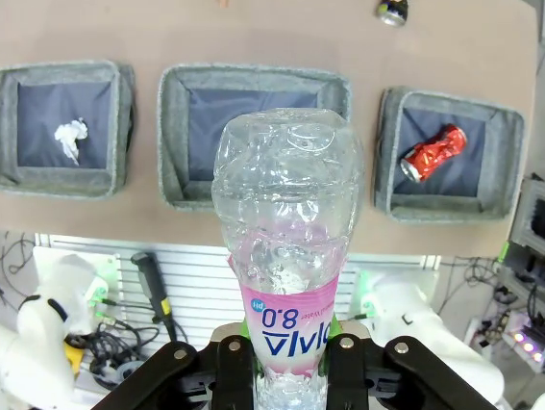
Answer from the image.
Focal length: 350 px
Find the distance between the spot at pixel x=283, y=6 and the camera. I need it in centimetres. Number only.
52

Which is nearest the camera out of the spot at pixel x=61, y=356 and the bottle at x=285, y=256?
bottle at x=285, y=256

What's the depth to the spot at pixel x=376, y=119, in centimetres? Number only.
59

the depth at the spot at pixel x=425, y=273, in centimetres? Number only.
85

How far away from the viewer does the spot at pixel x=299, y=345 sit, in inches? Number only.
4

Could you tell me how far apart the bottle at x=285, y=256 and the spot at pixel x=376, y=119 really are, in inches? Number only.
22

